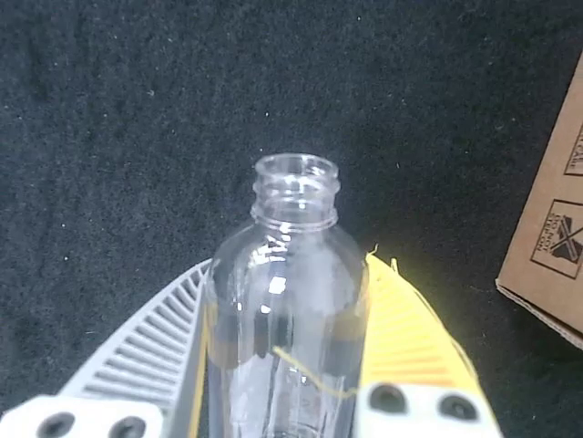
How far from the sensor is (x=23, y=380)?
170mm

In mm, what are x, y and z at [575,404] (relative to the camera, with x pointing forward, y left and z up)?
(172, -123, -80)

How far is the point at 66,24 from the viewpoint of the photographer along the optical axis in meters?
0.150

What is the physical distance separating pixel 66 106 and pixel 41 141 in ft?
0.055

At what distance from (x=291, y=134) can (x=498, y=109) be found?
0.255 feet

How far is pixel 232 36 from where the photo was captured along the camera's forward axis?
15.0 cm

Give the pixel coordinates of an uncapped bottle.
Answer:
(287, 301)

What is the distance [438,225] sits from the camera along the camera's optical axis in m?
0.161

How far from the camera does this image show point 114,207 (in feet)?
0.522

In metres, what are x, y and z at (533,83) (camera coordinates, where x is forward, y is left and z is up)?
(0.153, -0.093, 0.048)

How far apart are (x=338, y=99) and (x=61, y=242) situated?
11.9cm

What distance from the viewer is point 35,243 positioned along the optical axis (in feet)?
0.530

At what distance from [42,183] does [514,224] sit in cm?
18.1

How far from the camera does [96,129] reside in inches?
6.10

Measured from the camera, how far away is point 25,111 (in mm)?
154
